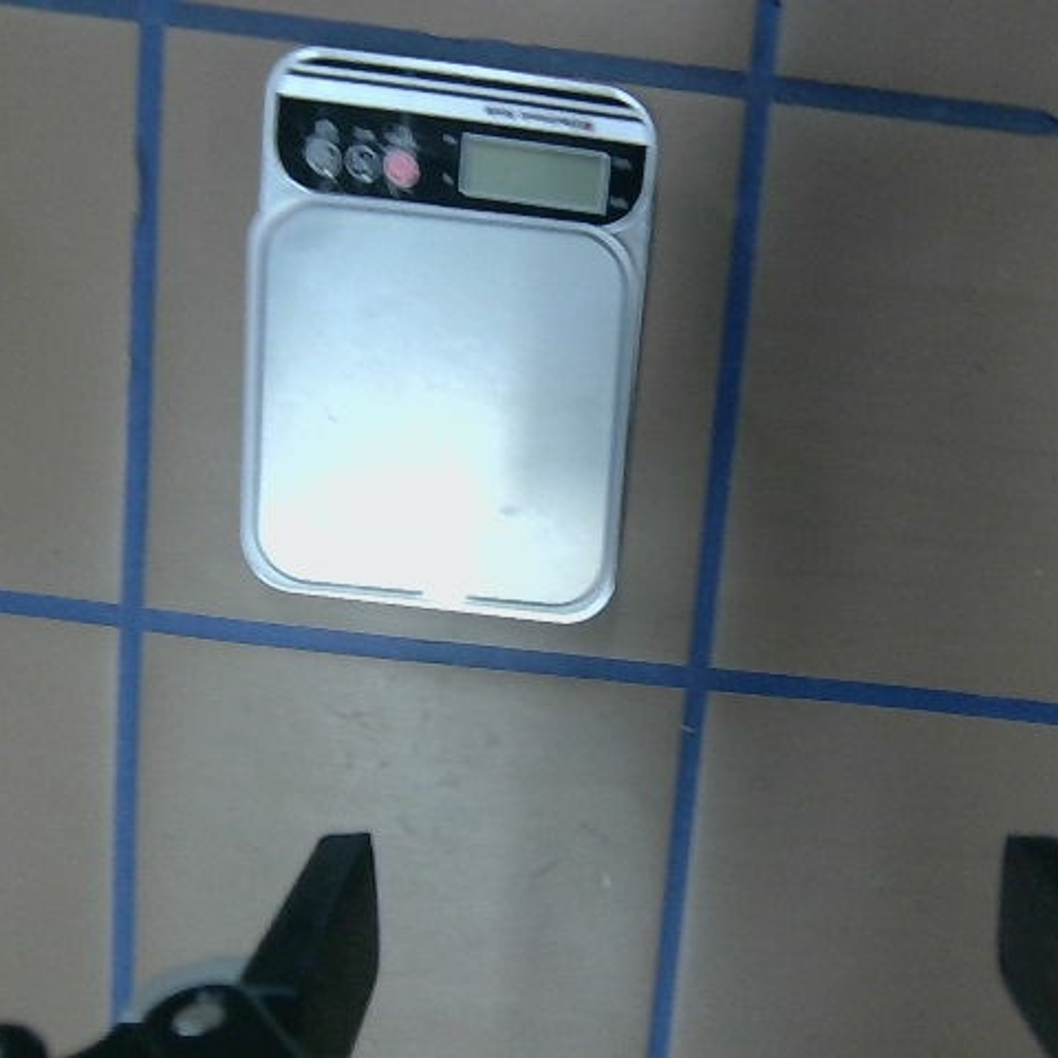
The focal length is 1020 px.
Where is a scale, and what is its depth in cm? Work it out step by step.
Location: (450, 247)
Edges: (412, 604), (468, 67)
Size in pixels = sqrt((468 - 412)^2 + (604 - 67)^2) = 540 px
True size: about 20.0 cm
Distance from the camera = focal length * true size / size in pixels = 1020 * 20.0 / 540 = 37.8 cm
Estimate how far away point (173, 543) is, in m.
0.42
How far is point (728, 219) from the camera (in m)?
0.41
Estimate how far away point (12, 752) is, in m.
0.42
